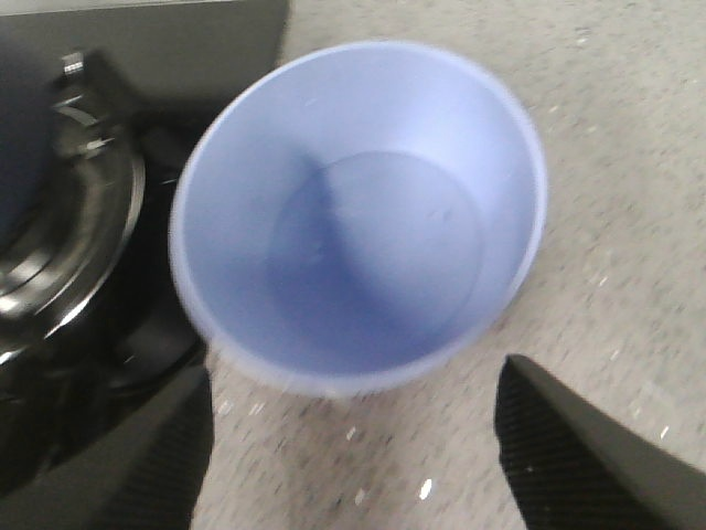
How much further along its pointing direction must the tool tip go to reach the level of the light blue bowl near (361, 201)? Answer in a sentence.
The forward distance from the fingertips along the gripper's axis to the light blue bowl near (361, 201) is 16.6cm.
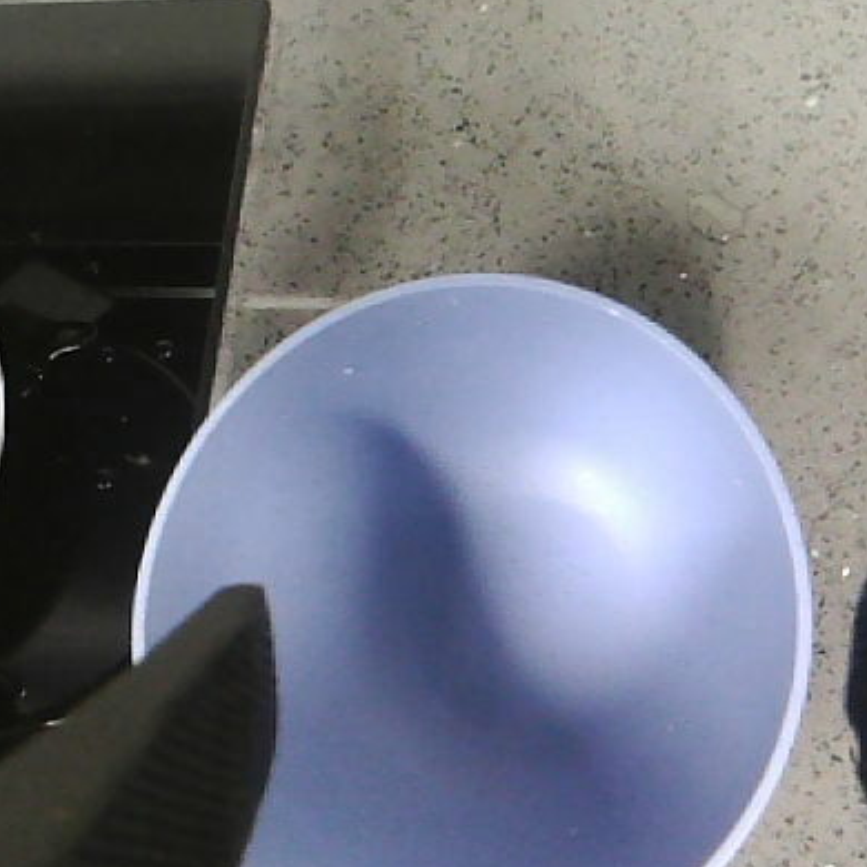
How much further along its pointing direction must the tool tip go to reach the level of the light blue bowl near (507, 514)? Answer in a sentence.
The forward distance from the fingertips along the gripper's axis to the light blue bowl near (507, 514) is 17.0cm.
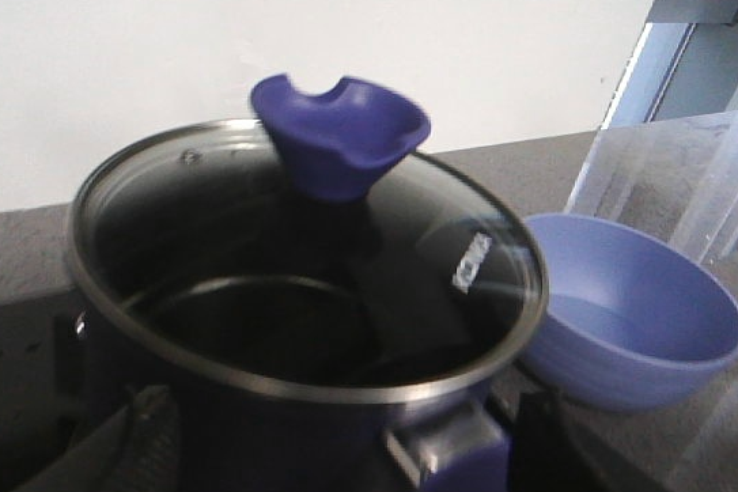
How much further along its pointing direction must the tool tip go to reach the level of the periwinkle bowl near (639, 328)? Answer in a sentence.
The forward distance from the fingertips along the gripper's axis to the periwinkle bowl near (639, 328) is 30.8cm.
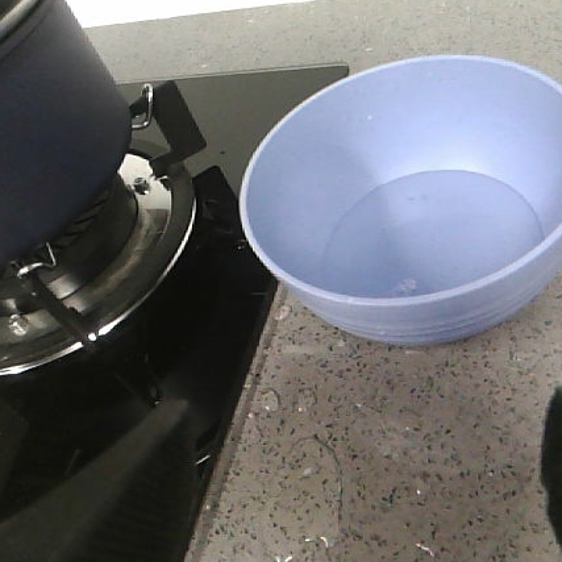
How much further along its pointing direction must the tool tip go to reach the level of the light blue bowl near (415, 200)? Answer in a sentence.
The forward distance from the fingertips along the gripper's axis to the light blue bowl near (415, 200) is 21.6cm.
